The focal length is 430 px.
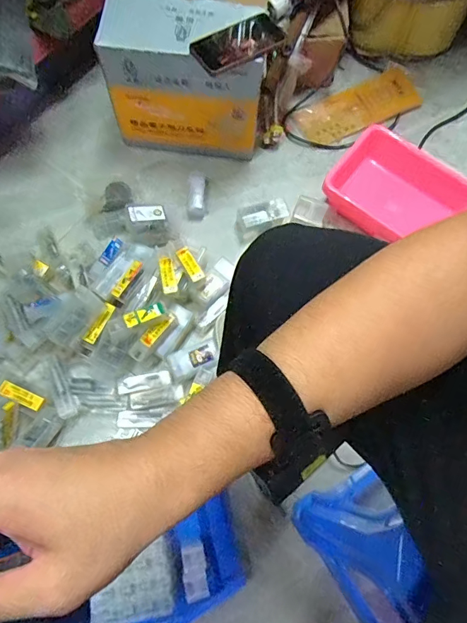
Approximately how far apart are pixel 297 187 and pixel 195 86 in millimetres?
297

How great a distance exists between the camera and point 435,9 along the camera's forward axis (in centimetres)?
94.3

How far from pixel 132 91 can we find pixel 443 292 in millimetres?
743

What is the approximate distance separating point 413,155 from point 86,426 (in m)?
0.83

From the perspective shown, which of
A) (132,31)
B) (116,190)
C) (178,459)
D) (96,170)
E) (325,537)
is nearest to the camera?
(178,459)

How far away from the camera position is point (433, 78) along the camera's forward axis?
1.02 m

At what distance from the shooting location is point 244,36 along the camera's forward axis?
0.73 m

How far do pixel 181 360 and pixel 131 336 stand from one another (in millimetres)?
98

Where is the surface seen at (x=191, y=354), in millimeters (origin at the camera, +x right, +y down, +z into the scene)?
(-76, 78, 771)

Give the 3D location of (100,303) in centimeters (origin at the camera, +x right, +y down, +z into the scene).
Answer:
(-23.5, -1.4, 75.7)

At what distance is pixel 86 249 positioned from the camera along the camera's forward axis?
0.85 m

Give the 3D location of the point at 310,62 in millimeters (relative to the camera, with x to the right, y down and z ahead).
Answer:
(163, -524, 902)

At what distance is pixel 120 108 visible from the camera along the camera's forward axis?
2.729 ft

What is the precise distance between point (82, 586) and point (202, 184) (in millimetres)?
810

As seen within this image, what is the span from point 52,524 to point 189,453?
0.07m

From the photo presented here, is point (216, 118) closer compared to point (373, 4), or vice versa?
point (216, 118)

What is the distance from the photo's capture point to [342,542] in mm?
606

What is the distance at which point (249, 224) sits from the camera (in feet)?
2.84

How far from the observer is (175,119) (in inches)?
33.58

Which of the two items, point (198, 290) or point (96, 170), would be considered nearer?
point (198, 290)

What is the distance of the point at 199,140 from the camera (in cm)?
91.3

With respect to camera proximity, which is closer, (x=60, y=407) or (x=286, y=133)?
(x=60, y=407)

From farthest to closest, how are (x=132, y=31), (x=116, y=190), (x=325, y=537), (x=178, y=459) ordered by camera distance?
1. (x=116, y=190)
2. (x=132, y=31)
3. (x=325, y=537)
4. (x=178, y=459)
